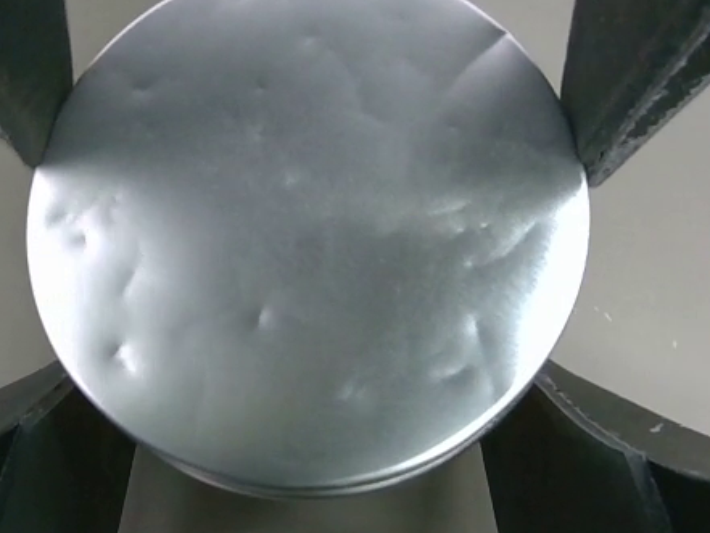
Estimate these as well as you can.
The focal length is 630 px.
further back: the surface at (x=643, y=372) or the surface at (x=430, y=110) = The surface at (x=643, y=372)
measured depth of the surface at (x=185, y=319) = 8.3 cm
est. distance the surface at (x=337, y=443) to the surface at (x=261, y=430) = 1.0 cm
measured depth of the surface at (x=565, y=413) = 9.2 cm
the surface at (x=337, y=443) depth estimate = 8.0 cm
depth of the surface at (x=261, y=430) = 8.0 cm
depth to the surface at (x=287, y=44) = 9.4 cm
